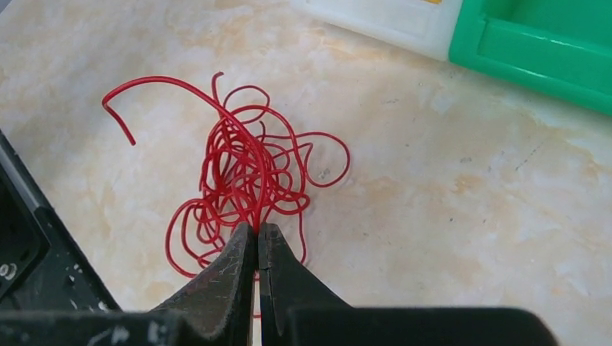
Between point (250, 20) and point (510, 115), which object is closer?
point (510, 115)

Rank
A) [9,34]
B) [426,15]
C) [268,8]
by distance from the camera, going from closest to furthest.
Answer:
[426,15], [268,8], [9,34]

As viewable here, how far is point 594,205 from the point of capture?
0.746ft

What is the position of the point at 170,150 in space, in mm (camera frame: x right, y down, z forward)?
(-109, -18, 338)

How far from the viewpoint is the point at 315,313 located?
3.4 centimetres

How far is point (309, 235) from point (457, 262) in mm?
86

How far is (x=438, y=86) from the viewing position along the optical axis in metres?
0.28

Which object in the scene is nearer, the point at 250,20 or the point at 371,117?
the point at 371,117

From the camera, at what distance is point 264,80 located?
33.1cm

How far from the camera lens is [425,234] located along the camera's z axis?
9.82 inches

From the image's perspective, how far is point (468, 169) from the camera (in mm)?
254

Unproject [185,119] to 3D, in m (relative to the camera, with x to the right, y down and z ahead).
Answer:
(-0.098, -0.043, 0.344)

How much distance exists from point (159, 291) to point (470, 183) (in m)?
0.21

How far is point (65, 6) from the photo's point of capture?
47.3 cm

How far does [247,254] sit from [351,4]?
21.7cm

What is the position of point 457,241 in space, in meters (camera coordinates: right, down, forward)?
(0.082, 0.037, 0.242)

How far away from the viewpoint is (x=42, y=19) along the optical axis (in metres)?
0.48

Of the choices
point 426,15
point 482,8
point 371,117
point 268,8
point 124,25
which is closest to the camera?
point 482,8

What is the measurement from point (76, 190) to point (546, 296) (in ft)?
1.15

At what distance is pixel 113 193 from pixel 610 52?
33.5 cm

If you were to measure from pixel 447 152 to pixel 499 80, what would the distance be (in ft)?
0.18

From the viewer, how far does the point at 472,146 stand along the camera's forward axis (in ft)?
0.85

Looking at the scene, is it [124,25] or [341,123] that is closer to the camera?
[341,123]
